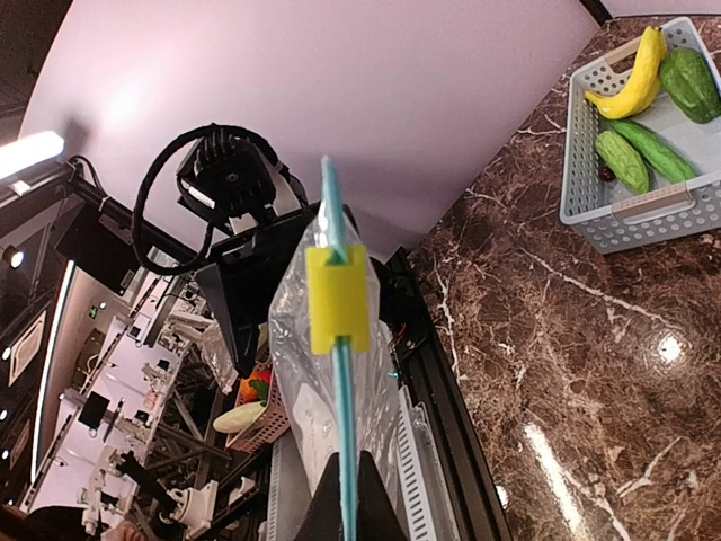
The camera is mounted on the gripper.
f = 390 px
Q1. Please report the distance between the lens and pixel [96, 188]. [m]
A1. Approximately 0.721 m.

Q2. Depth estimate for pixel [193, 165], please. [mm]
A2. Approximately 214 mm.

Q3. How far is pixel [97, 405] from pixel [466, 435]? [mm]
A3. Approximately 3508 mm.

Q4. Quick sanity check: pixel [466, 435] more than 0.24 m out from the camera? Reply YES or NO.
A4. YES.

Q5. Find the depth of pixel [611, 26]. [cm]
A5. Approximately 55.0 cm.

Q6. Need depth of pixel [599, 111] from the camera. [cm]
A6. Approximately 43.1 cm.

